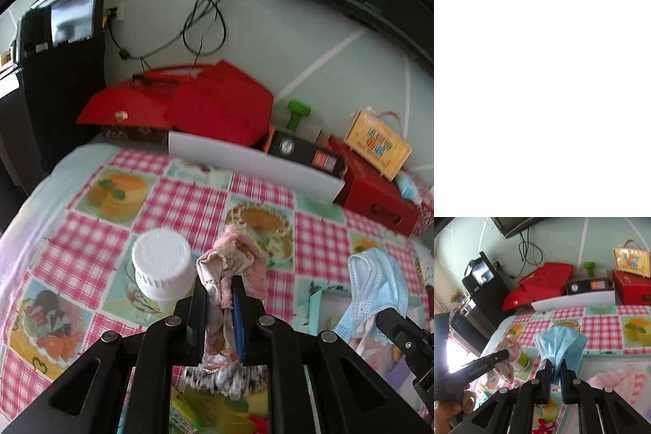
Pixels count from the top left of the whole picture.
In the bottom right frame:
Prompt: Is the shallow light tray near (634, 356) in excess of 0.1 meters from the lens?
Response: yes

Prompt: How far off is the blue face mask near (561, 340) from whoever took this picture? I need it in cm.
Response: 11.7 centimeters

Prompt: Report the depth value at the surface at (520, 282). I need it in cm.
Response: 53.6 centimeters

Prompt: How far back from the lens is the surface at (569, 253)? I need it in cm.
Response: 50.5 centimeters

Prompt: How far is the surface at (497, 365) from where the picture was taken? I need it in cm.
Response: 17.0 centimeters

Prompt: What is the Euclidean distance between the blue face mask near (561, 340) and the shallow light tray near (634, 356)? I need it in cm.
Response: 17.3 centimeters

